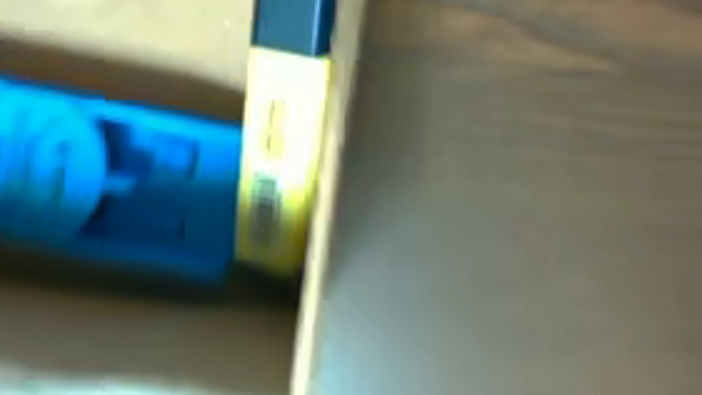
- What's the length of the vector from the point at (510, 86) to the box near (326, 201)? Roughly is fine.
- 12 centimetres.
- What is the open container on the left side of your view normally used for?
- It is normally used for holding or storing things.
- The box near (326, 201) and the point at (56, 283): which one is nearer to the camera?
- The box near (326, 201).
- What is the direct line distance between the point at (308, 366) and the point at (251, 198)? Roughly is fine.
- 8 centimetres.
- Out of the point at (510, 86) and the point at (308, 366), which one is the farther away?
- The point at (510, 86).
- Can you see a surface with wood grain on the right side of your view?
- Yes, you can.
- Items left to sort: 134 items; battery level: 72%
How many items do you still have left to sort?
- You have 134 items left to sort.
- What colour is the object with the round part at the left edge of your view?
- Bright blue.
